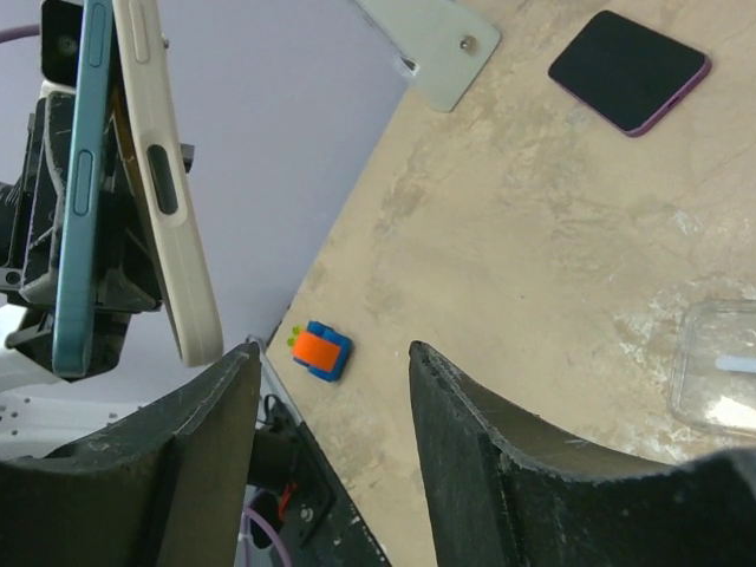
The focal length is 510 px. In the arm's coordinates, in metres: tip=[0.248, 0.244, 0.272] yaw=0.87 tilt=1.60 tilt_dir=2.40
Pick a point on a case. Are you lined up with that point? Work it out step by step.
Case: at (168, 177)
Going straight down, the gripper lands at: (727, 563)
Gap right in the image ≈ 0.010 m, ignoring height (the point only appears left of the landing spot because of the viewpoint)
Gap up in the image ≈ 0.033 m
Image right, in the arm's axes = (cos(yaw), sin(yaw)) = (cos(0.87), sin(0.87)) = (0.645, 0.764)
Image up, in the arm's axes = (-sin(yaw), cos(yaw)) = (-0.764, 0.645)
Move = gap right · image right + gap up · image up = 0.010 · (0.645, 0.764) + 0.033 · (-0.764, 0.645) = (-0.019, 0.029) m
Goal = tip + move = (0.248, 0.244) + (-0.019, 0.029) = (0.229, 0.273) m
Length of the move = √((-0.019)² + 0.029²) = 0.035 m
Lined up (within 0.02 m)? 0.035 ≥ 0.02, so no
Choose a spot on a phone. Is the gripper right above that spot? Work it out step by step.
Phone: at (79, 177)
Going straight down, the gripper lands at: (727, 563)
Gap right in the image ≈ 0.000 m
Gap up in the image ≈ 0.028 m
Image right, in the arm's axes = (cos(yaw), sin(yaw)) = (cos(0.87), sin(0.87)) = (0.645, 0.764)
Image up, in the arm's axes = (-sin(yaw), cos(yaw)) = (-0.764, 0.645)
Move = gap right · image right + gap up · image up = 0.000 · (0.645, 0.764) + 0.028 · (-0.764, 0.645) = (-0.021, 0.018) m
Goal = tip + move = (0.248, 0.244) + (-0.021, 0.018) = (0.227, 0.262) m
Length of the move = √((-0.021)² + 0.018²) = 0.028 m
Lined up (within 0.02 m)? 0.028 ≥ 0.02, so no
